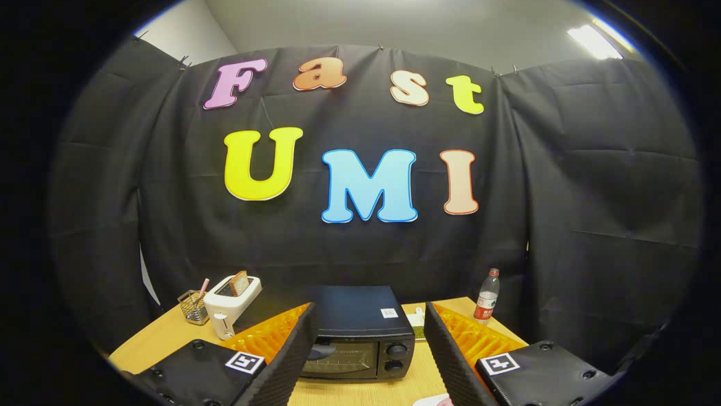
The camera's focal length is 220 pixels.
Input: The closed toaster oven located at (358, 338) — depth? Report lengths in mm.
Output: 298 mm
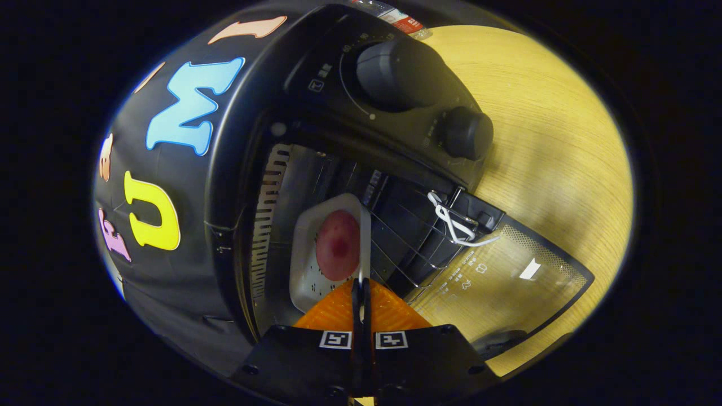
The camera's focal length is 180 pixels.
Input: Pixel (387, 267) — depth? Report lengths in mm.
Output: 185 mm
